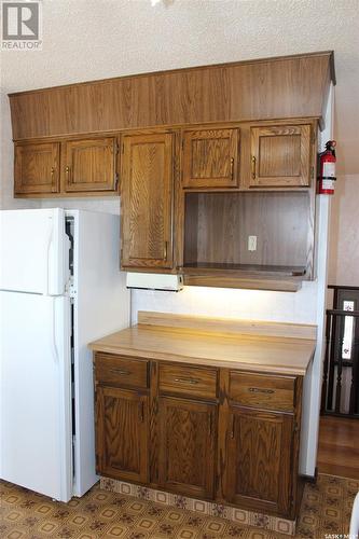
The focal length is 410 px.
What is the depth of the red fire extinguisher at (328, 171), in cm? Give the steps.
Endpoints: (328, 140), (328, 195)
Actual span ≈ 32.3 cm
Span in pixels = 195 - 140 = 55 px
Depth = focal length · actual span / span in pixels = 410 · 32.3 / 55 = 240.8 cm
